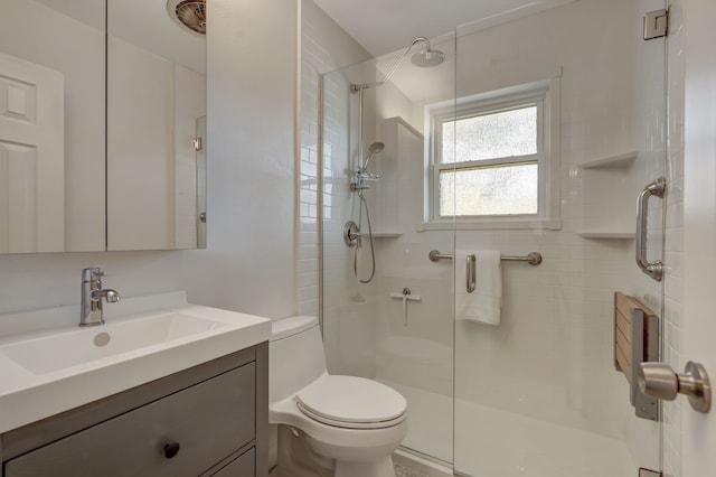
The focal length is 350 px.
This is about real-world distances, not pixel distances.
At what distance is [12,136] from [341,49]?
1817 mm

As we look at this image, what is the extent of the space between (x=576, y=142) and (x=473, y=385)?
63.0 inches

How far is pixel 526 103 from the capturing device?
2.20 meters

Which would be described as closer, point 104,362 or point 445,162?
point 104,362

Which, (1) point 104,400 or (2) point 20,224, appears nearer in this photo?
(1) point 104,400

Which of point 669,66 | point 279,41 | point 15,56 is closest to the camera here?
point 15,56

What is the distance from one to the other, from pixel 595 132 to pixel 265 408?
2.12 meters

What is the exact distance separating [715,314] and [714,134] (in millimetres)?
210

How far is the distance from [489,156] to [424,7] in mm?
963

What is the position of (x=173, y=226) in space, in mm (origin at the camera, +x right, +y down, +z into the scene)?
(-661, -42, 1263)

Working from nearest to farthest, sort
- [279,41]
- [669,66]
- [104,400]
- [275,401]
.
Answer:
1. [104,400]
2. [669,66]
3. [275,401]
4. [279,41]

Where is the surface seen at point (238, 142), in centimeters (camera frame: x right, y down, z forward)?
(-53, -42, 156)

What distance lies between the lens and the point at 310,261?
1996 millimetres

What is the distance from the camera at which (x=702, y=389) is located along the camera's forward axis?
1.39ft

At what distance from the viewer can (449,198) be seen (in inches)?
89.2

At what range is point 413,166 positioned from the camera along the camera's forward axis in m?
2.27

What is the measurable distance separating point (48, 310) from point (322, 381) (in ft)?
3.62

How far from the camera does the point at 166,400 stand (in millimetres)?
810

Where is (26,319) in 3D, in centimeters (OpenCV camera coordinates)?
(-88, 22, 94)

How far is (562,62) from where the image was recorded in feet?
6.65

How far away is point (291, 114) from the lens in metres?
1.88

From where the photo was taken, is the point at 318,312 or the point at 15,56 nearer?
the point at 15,56

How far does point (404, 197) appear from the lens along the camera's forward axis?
2.28 meters
